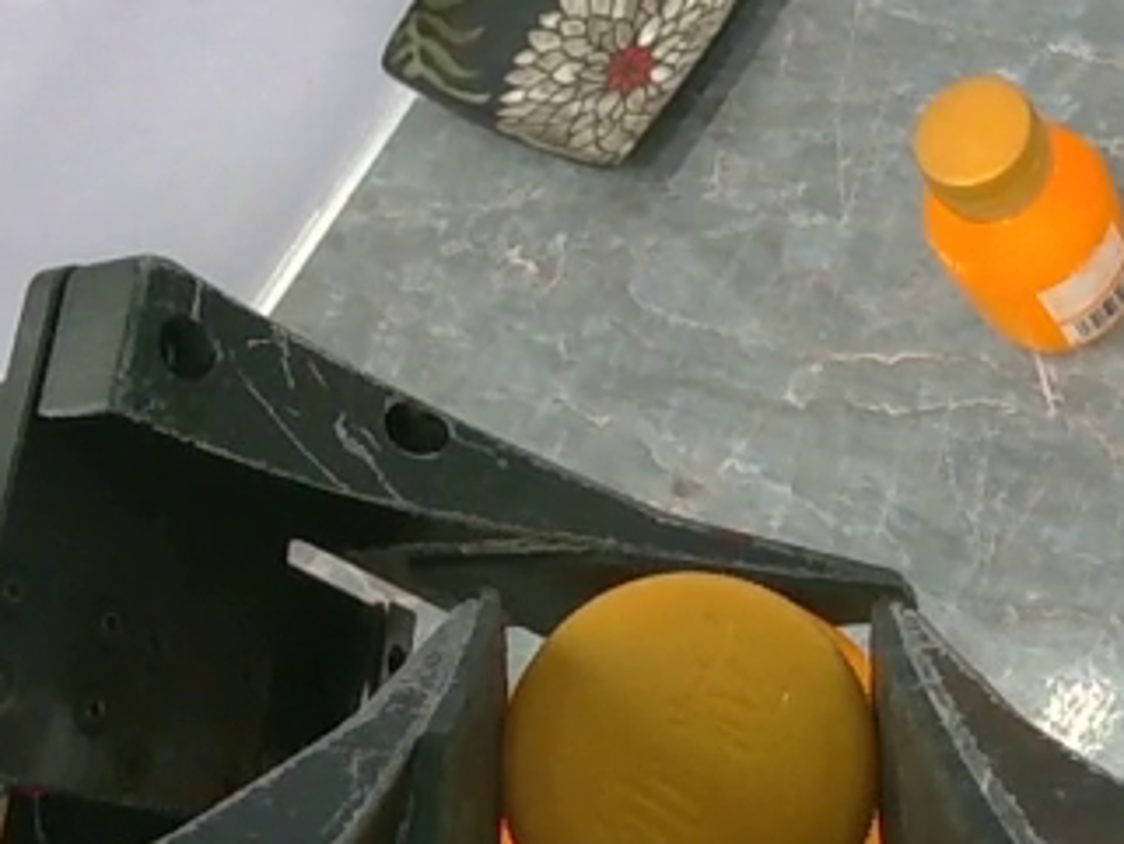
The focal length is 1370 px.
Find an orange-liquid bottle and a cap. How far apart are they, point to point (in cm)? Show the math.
Orange-liquid bottle: at (1027, 229), depth ≈ 44.2 cm
Cap: at (982, 141), depth ≈ 42.4 cm
Offset in the image plane ≈ 3.0 cm
Depth offset = 44.2 - 42.4 = 1.8 cm
Distance = sqrt(offset in the image plane^2 + depth offset^2) = sqrt(3.0^2 + 1.8^2) = 3.5 cm
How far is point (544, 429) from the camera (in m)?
0.62
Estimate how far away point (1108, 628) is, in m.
0.48
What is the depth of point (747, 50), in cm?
63.2
